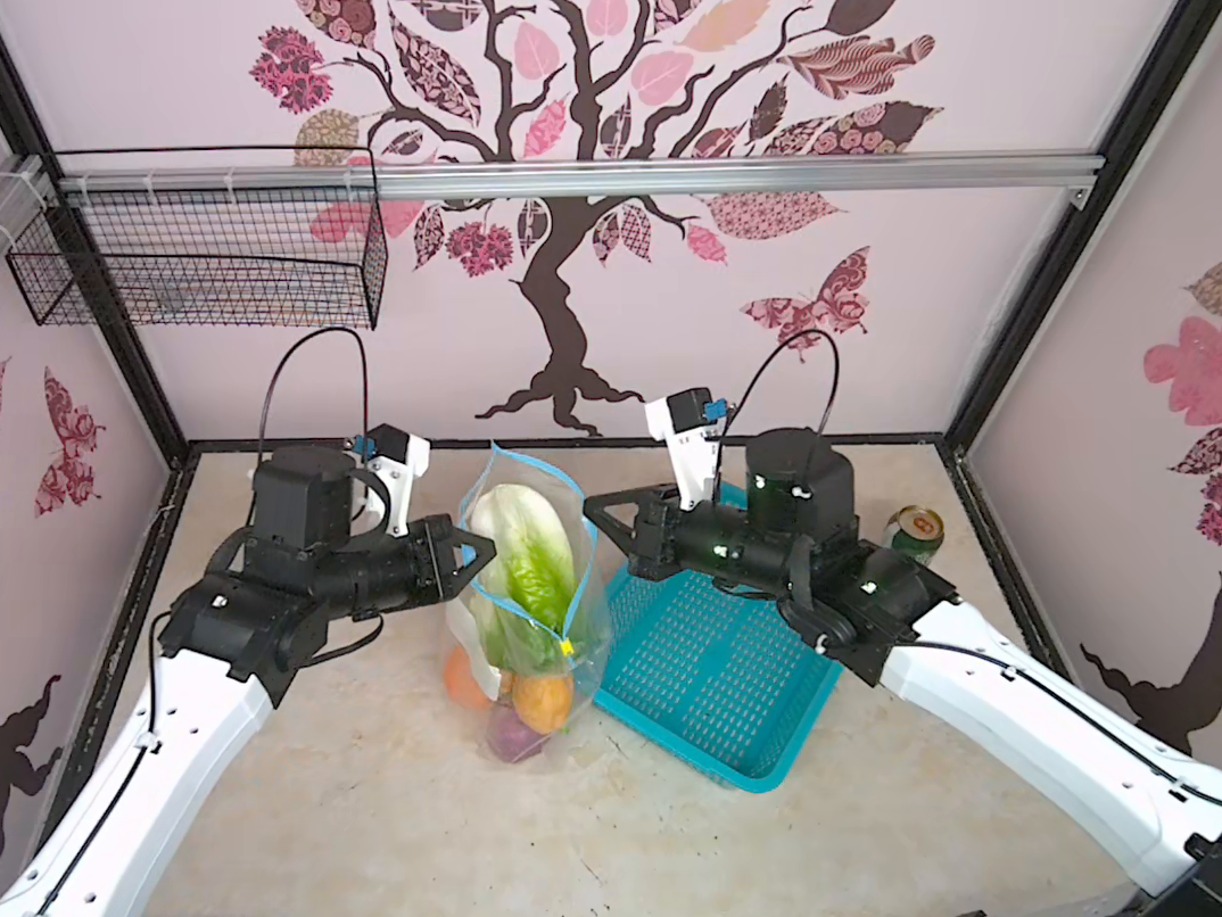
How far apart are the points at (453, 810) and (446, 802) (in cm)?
1.2
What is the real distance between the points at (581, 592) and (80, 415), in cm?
72.4
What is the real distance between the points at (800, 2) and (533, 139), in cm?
30.0
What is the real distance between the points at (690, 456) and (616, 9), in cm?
49.5
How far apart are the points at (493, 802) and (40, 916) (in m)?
0.55
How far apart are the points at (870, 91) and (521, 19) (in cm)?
38.4
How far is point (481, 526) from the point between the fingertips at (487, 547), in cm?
4.6
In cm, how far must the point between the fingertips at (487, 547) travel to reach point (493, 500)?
6.7
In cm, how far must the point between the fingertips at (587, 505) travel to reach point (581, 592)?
7.8
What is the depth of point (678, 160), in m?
0.94
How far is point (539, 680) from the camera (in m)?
0.83
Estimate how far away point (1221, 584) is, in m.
0.81
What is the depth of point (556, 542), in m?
0.77
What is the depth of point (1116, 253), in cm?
96.0
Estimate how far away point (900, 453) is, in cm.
121.9
